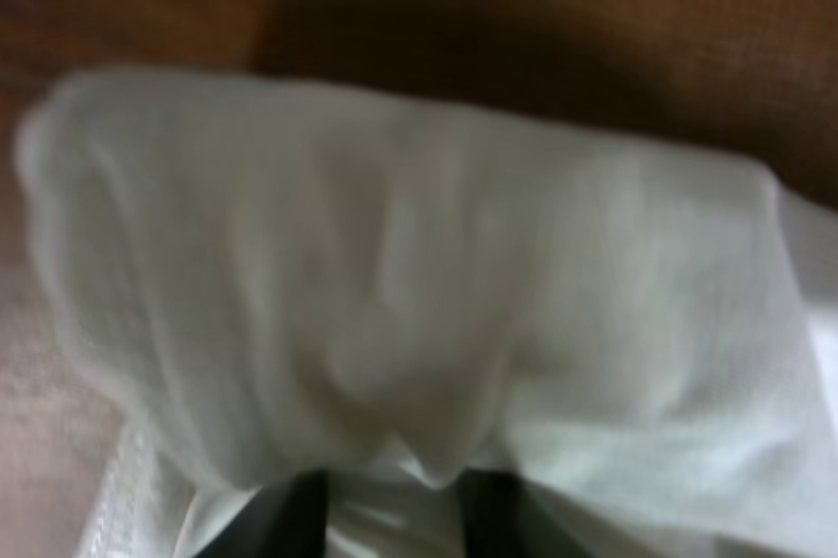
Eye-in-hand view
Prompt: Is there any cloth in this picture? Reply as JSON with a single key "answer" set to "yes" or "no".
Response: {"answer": "yes"}

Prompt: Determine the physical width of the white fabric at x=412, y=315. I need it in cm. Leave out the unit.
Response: 6

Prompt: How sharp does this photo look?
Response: Quite blurry

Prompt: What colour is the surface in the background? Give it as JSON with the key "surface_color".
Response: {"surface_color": "brown"}

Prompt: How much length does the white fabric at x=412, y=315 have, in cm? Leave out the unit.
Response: 14

